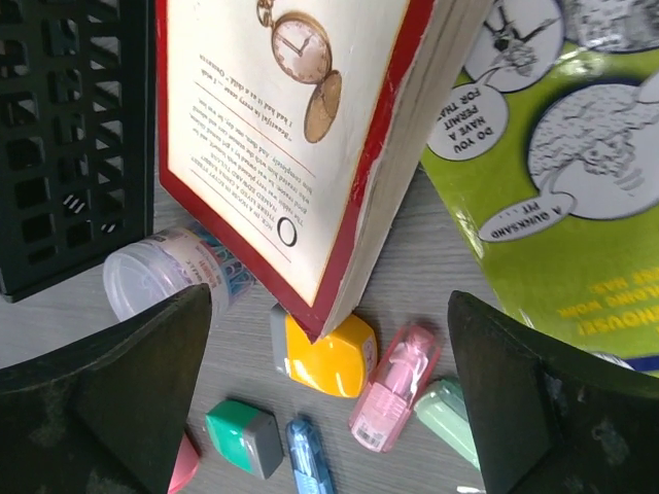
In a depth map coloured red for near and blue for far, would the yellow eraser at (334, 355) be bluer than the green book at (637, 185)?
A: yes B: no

A

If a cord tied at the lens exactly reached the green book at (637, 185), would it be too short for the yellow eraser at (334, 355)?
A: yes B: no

A

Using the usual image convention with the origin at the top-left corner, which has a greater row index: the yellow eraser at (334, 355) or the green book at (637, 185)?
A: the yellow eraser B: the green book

A

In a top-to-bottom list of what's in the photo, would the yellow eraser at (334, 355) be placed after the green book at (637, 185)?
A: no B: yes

B

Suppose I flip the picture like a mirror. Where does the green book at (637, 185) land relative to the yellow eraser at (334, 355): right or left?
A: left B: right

A

